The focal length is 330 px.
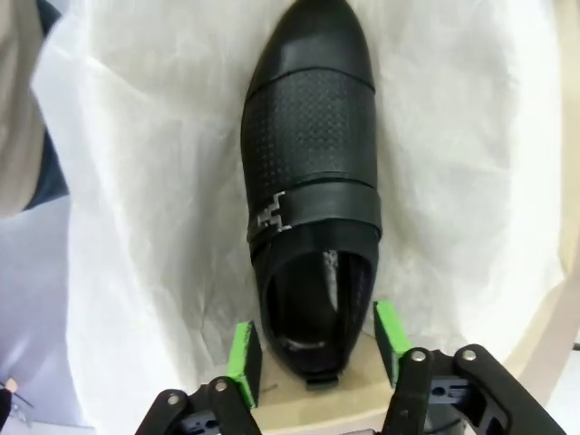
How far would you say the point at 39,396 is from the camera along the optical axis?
1.075m

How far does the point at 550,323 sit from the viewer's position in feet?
1.230

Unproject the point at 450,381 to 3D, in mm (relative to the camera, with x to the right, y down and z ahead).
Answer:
(48, 46, 88)

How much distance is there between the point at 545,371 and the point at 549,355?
1.60 inches

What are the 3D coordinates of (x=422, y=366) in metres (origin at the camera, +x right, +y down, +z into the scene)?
(0.039, 0.041, 0.091)

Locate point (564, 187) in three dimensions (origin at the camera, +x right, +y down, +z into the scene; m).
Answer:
(0.292, -0.052, 0.271)

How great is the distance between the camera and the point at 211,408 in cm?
8.7

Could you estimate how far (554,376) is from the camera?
439 millimetres

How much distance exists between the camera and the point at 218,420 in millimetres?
81

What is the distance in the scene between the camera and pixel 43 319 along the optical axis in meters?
0.948

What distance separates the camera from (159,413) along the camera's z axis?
0.084 m

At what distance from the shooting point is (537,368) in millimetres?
412

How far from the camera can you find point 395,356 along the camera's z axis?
10.3 centimetres
